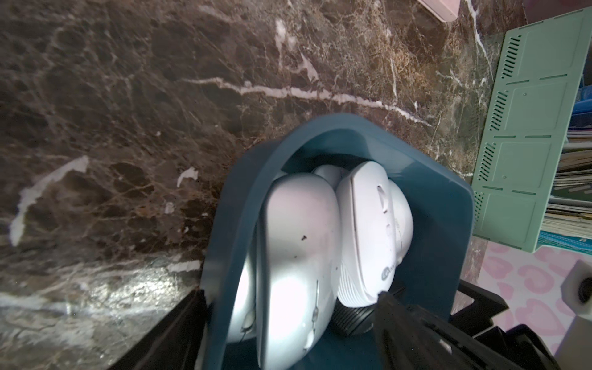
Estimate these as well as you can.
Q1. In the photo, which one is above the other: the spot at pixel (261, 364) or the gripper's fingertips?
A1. The gripper's fingertips appear above the spot at pixel (261, 364) in the photo.

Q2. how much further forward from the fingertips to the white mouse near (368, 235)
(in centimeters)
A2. 3.6 cm.

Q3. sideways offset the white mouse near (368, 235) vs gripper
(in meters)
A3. Close to 0.048 m right.

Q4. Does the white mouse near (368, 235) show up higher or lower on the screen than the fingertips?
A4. The white mouse near (368, 235) is higher in the photo.

